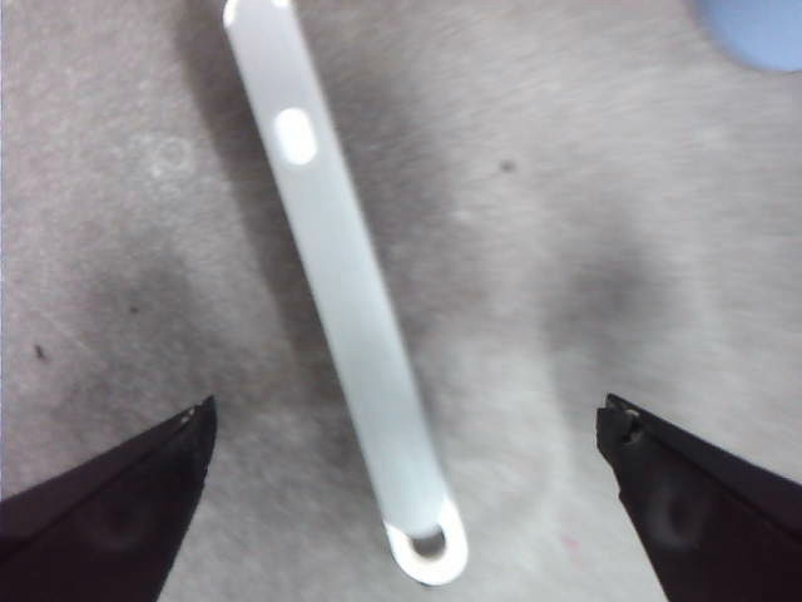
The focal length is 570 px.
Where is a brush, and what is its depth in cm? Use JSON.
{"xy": [338, 302], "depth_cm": 15.5}
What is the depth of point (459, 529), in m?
0.16
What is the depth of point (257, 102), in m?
0.16
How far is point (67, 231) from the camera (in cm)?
16.8
